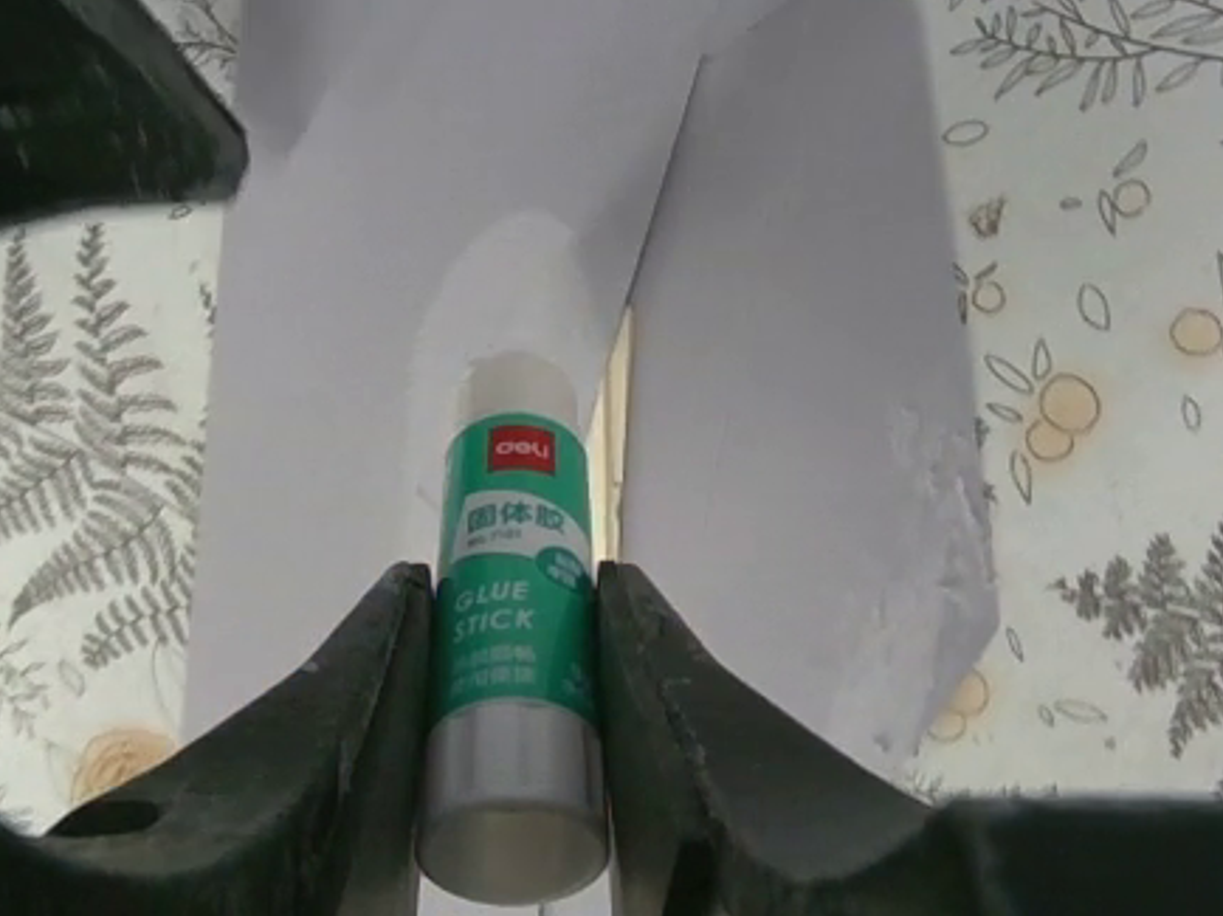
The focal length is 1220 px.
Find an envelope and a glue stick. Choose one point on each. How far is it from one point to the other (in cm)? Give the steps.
Envelope: pixel (573, 136), depth ≈ 23.3 cm
Glue stick: pixel (514, 832), depth ≈ 11.9 cm
Offset in the image plane ≈ 9.7 cm
Depth offset = 23.3 − 11.9 = 11.4 cm
Straight-line distance = √(offset in the image plane² + depth offset²) = √(9.7² + 11.4²) = 15.0 cm
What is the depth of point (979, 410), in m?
0.226
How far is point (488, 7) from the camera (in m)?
0.233
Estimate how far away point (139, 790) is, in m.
0.081
